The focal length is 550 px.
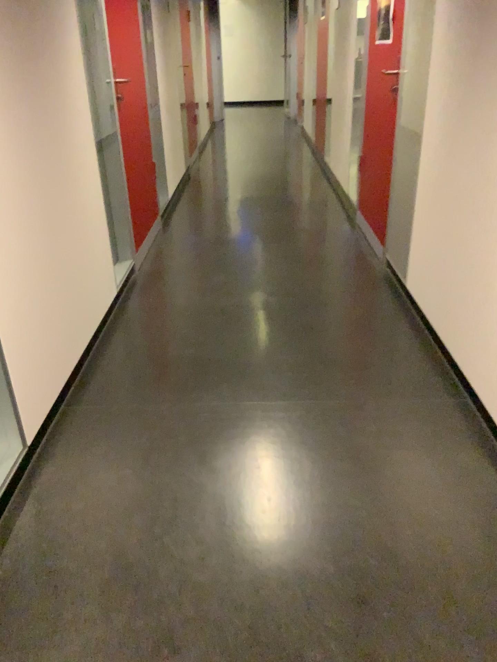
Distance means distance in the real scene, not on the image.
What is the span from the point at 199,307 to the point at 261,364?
0.67 meters

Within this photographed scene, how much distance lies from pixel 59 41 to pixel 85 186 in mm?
573

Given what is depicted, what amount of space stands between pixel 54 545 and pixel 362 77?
357cm

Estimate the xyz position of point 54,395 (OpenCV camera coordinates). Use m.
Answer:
(-0.68, 0.26, 1.97)

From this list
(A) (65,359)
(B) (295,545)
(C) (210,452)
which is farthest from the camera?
(A) (65,359)

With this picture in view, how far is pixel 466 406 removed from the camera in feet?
6.62

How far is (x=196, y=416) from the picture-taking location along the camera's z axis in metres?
2.02

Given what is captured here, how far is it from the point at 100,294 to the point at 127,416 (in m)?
0.78

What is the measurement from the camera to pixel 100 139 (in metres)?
2.81

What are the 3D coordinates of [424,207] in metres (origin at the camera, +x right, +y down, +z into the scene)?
(0.79, -0.52, 2.47)

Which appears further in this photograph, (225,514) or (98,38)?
(98,38)

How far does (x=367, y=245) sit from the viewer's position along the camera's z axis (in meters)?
3.60

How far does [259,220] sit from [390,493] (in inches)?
120

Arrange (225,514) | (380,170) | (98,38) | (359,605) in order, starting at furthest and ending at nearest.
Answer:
(380,170)
(98,38)
(225,514)
(359,605)

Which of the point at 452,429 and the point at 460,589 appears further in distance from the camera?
the point at 452,429

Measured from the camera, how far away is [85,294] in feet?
7.70

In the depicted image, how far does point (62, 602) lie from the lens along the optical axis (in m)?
1.35

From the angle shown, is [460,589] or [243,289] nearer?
[460,589]

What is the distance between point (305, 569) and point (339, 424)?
0.62m

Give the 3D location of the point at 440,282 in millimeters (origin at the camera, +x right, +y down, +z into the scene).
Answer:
(790, -172, 2273)

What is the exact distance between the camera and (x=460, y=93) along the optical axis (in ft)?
6.68

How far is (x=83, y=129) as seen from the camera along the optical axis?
2.43m

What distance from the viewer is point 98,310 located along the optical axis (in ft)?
8.36
